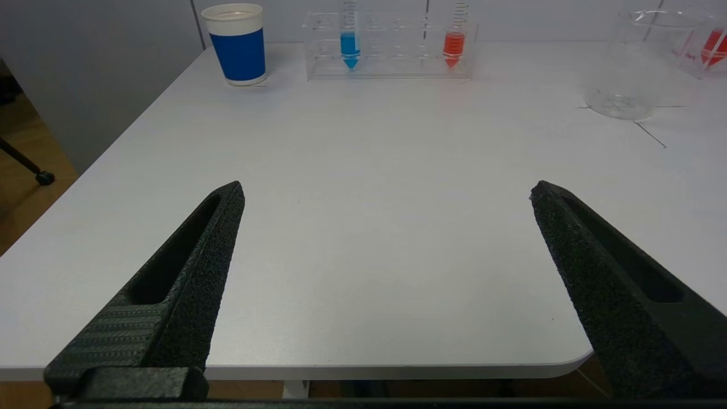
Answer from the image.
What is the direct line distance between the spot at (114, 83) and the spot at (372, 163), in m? 0.711 metres
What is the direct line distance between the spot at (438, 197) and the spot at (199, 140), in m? 0.269 metres
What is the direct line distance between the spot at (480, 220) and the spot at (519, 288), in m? 0.068 metres
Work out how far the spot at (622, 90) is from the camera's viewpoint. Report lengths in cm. 42.2 centimetres
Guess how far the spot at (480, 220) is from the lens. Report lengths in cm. 30.0 centimetres
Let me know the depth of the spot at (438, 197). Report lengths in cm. 32.3 centimetres
